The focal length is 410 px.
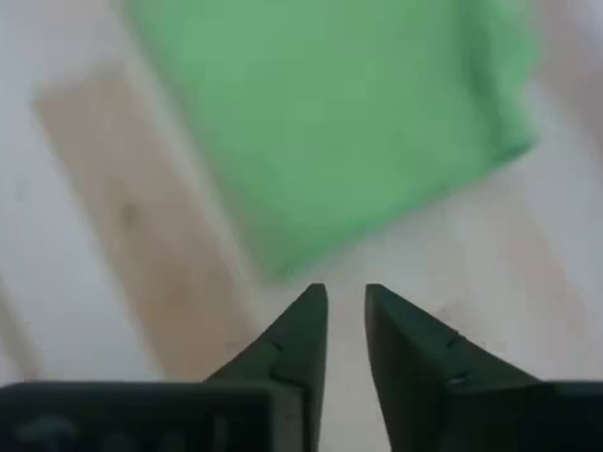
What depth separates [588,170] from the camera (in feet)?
0.644

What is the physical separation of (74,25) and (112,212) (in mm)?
76

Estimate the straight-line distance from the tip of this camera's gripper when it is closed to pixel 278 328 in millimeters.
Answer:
36

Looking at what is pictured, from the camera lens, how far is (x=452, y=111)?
0.609 feet

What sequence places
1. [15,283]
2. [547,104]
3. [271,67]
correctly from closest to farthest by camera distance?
[15,283], [271,67], [547,104]

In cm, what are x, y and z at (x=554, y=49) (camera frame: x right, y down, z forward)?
(12.6, -8.8, 19.9)

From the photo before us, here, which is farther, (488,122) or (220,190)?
(488,122)

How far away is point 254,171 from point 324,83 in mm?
50

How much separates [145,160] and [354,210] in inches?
3.41

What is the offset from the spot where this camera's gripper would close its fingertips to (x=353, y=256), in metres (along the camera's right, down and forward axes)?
(0.010, -0.006, 0.062)

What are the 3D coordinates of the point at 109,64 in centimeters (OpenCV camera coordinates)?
(-7.5, -6.4, 16.0)

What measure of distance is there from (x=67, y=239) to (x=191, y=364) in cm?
6.6

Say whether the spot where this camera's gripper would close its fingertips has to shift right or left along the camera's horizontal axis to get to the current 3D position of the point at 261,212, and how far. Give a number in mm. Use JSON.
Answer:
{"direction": "left", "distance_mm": 28}

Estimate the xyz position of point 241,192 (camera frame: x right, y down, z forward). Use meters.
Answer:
(-0.024, -0.013, 0.165)

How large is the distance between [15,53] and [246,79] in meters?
0.087

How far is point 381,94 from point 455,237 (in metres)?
0.071

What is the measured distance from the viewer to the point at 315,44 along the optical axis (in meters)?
0.177

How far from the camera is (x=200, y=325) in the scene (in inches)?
6.18

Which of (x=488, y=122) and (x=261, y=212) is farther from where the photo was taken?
(x=488, y=122)

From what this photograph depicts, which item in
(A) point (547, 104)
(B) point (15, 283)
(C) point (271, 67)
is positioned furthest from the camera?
(A) point (547, 104)

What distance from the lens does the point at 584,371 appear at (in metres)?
0.185

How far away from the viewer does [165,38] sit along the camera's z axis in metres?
0.165

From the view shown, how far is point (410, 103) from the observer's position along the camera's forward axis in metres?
0.182

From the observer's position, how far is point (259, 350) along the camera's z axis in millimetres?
68

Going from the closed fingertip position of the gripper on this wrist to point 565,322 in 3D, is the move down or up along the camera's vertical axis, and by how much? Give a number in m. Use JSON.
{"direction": "down", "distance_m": 0.025}

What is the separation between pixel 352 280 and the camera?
0.556ft

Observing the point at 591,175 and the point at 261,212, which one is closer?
the point at 261,212
